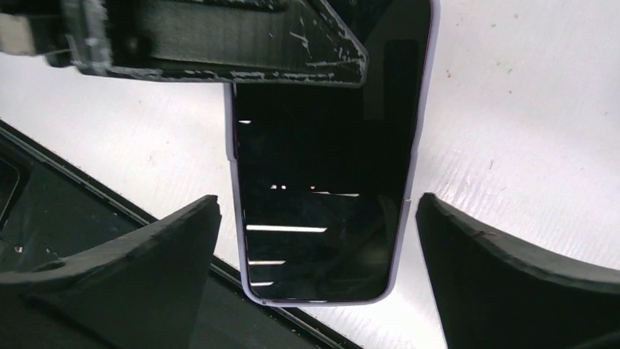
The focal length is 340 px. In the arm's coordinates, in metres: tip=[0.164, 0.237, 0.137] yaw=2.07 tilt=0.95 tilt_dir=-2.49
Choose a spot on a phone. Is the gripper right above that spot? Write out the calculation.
Phone: at (322, 141)
Going straight down, the gripper lands at: (320, 201)
Error right in the image ≈ 0.003 m
Error up in the image ≈ 0.026 m
Image right, in the arm's axes = (cos(yaw), sin(yaw)) = (cos(2.07), sin(2.07)) = (-0.479, 0.878)
Image up, in the arm's axes = (-sin(yaw), cos(yaw)) = (-0.878, -0.479)
Move = error right * image right + error up * image up = 0.003 * (-0.479, 0.878) + 0.026 * (-0.878, -0.479) = (-0.024, -0.010) m
New position = tip + move = (0.164, 0.237) + (-0.024, -0.010) = (0.140, 0.227) m
Length of the move = sqrt((-0.024)^2 + (-0.010)^2) = 0.026 m
Lined up (within 0.02 m)? 0.026 >= 0.02, so no
